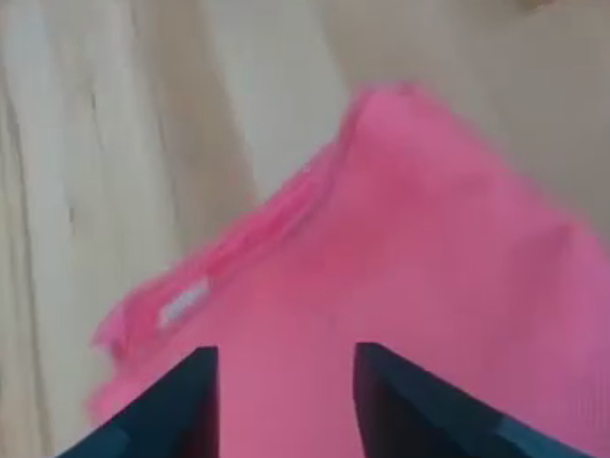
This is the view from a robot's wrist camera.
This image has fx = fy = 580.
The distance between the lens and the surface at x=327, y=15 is 0.241 m.
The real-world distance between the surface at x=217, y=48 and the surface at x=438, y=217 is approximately 0.126 m.
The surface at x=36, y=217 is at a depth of 0.258 m.
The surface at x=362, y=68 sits 0.227 m from the camera.
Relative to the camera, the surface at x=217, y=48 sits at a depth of 0.255 m.
